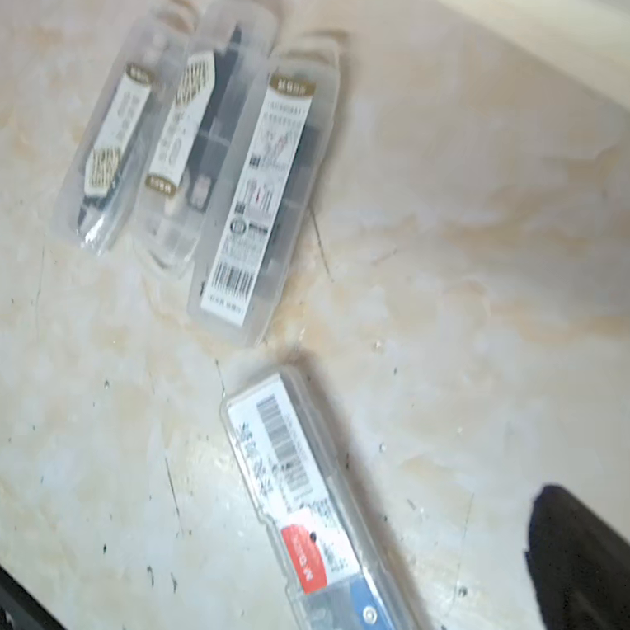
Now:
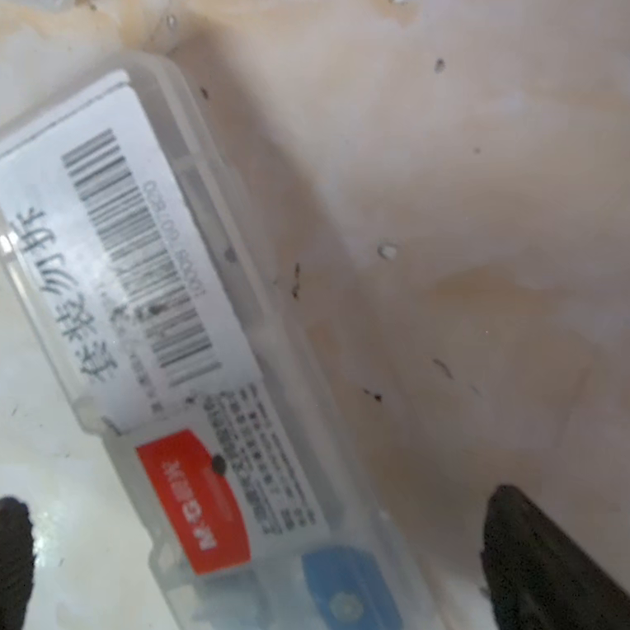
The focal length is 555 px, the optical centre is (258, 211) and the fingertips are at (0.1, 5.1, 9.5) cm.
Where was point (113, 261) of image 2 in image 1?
[273, 446]
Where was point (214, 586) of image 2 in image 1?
[312, 603]
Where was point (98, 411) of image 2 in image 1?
[265, 511]
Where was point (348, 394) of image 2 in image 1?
[369, 514]
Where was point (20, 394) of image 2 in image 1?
[228, 515]
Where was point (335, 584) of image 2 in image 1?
[365, 600]
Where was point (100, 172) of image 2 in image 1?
[269, 410]
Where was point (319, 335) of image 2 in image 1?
[357, 486]
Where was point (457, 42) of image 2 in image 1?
[401, 363]
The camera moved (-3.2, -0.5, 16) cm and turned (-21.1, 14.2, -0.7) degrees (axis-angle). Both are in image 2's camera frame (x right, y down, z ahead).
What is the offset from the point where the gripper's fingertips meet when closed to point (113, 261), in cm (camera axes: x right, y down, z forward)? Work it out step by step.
Same point in image 1: (273, 446)
Lens distortion: small, but non-square pixels can throw off triangulation
Depth ≈ 8.8 cm
Right of the camera = (x - centre x) · depth / focal length = (113 - 258) · 8.8 / 555 = -2.3 cm
Down from the camera = (y - centre y) · depth / focal length = (261 - 211) · 8.8 / 555 = 0.8 cm
Offset = (right, down, depth) - fingertips = (-2.3, 0.8, 8.8) - (0.1, 5.1, 9.5) = (-2.4, -4.3, -0.7) cm
Between the fingers? no
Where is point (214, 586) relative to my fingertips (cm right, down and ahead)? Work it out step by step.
Same point in image 1: (312, 603)
Lens distortion: small, but non-square pixels can throw off triangulation
Depth ≈ 9.5 cm
Right of the camera ≈ -0.7 cm
Down from the camera ≈ 6.0 cm
Offset = (right, down, depth) - fingertips = (-0.7, 6.0, 9.5) - (0.1, 5.1, 9.5) = (-0.8, 0.9, 0.0) cm
Between the fingers? yes
